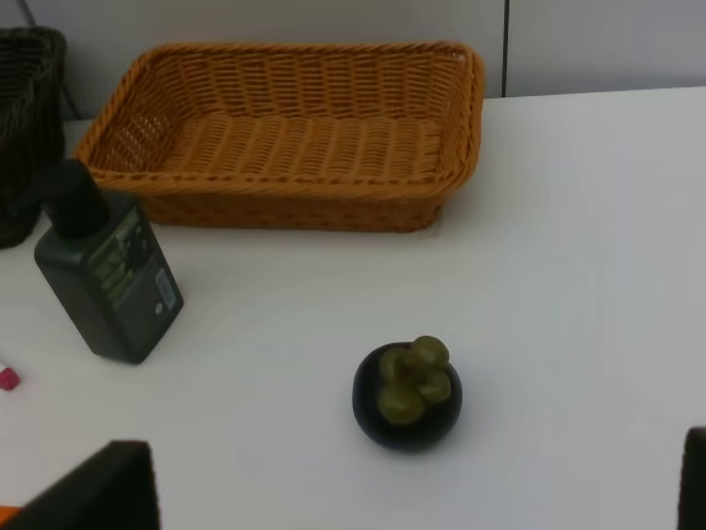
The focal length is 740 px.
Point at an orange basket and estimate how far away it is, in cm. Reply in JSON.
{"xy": [284, 132], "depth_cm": 67.9}
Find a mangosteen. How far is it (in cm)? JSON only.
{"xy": [406, 394], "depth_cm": 40.4}
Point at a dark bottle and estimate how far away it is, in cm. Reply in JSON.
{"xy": [108, 271], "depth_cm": 44.2}
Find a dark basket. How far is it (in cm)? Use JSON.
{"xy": [27, 107], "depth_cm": 59.8}
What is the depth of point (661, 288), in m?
0.51
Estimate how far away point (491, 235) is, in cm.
55.8
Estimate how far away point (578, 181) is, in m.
0.59
